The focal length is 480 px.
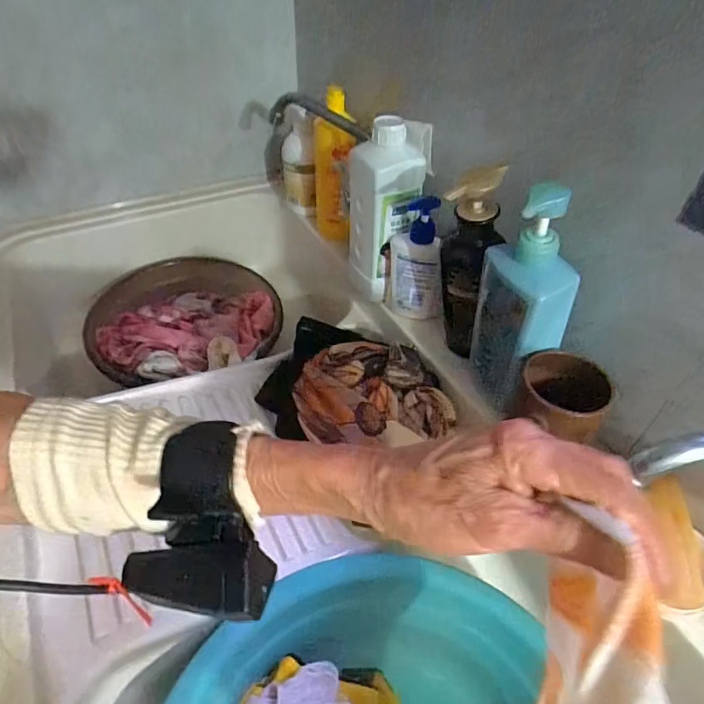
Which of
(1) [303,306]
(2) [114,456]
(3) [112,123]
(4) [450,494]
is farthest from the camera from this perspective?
(1) [303,306]

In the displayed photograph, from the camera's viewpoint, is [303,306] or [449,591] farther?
[303,306]

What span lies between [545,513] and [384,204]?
1.587 feet

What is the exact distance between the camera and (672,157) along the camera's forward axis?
1.195ft

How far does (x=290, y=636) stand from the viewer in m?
0.491

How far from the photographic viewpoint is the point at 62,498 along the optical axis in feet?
0.811

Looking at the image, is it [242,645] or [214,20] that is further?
[214,20]

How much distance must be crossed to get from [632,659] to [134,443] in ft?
0.742

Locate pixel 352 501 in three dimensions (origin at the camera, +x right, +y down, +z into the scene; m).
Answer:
(0.000, 0.069, 0.222)

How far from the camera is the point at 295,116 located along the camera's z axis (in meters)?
0.740

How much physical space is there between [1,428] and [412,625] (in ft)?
1.454

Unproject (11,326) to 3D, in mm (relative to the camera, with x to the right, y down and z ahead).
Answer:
(-592, -45, 838)

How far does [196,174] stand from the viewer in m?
0.969

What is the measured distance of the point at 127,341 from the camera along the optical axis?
2.497ft

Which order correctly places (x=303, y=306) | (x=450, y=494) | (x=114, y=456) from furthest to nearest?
(x=303, y=306), (x=114, y=456), (x=450, y=494)

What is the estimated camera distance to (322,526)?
52.5 centimetres

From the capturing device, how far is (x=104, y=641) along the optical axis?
0.412m

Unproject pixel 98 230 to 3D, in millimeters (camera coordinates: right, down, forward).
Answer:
(-444, -212, 846)

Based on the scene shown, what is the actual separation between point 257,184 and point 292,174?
0.128 m

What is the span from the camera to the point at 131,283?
2.883 feet

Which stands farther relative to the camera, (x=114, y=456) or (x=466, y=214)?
(x=466, y=214)

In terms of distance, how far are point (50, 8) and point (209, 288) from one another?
17.69 inches

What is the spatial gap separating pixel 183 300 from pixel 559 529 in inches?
32.55
